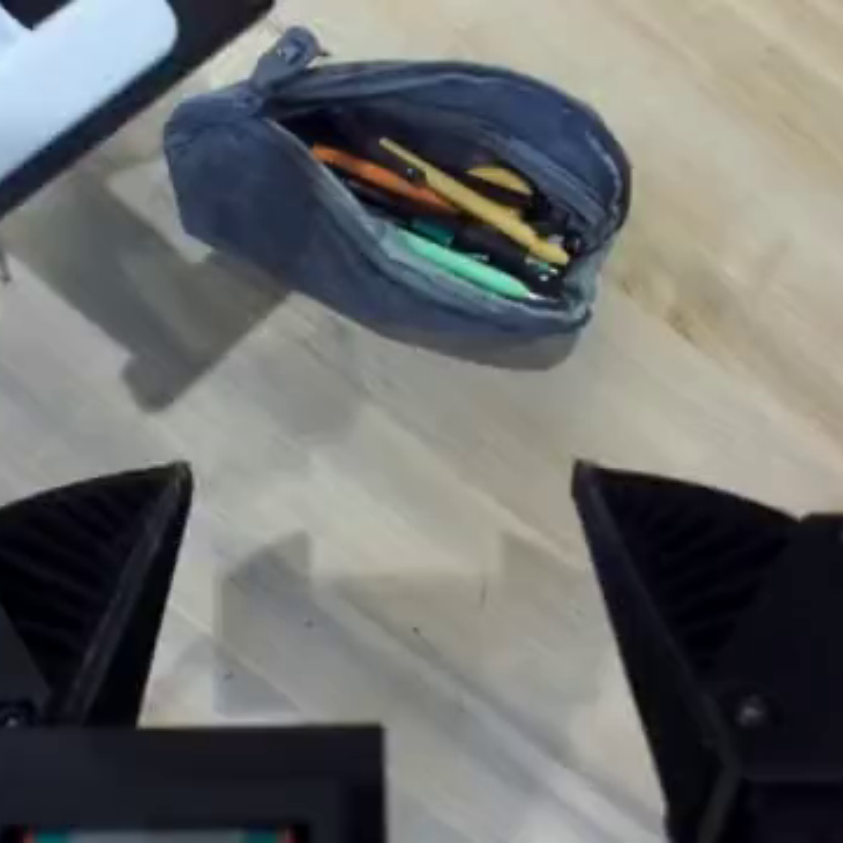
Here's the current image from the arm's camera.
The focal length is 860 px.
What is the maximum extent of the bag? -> 0.229 m
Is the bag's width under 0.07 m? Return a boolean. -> false
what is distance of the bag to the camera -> 0.414 m
